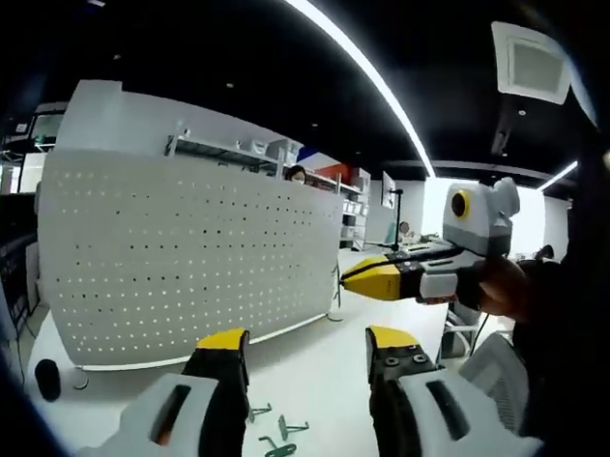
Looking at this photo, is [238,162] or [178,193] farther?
[238,162]

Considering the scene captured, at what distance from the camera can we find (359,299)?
0.76 meters

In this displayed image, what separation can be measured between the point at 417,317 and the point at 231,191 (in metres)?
0.68

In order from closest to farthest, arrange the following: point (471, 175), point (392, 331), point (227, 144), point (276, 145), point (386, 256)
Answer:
point (392, 331) → point (386, 256) → point (227, 144) → point (276, 145) → point (471, 175)

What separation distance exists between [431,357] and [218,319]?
493 mm

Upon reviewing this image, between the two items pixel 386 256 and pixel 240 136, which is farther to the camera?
pixel 240 136

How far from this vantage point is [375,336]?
9.0 centimetres

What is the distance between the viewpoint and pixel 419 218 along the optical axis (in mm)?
4945

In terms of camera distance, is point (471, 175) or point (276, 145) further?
point (471, 175)

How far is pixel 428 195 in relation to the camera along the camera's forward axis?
4878 millimetres

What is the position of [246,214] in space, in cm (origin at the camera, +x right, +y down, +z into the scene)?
(-10.9, -2.6, 37.5)

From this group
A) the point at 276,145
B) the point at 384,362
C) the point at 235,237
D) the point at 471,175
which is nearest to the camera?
the point at 384,362

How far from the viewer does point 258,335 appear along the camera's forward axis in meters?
0.42

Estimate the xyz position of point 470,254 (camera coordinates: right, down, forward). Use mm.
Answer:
(151, 23, 142)

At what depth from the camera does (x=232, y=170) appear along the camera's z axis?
0.34m

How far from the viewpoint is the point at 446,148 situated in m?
3.40

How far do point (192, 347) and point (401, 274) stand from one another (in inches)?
15.10

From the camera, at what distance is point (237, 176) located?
1.149 feet

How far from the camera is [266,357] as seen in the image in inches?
14.38

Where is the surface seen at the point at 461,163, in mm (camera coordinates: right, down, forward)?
(3889, -1648, 3821)

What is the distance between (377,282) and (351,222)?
15.135 feet

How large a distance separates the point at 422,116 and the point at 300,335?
3.56m

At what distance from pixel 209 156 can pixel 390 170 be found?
464.0 centimetres
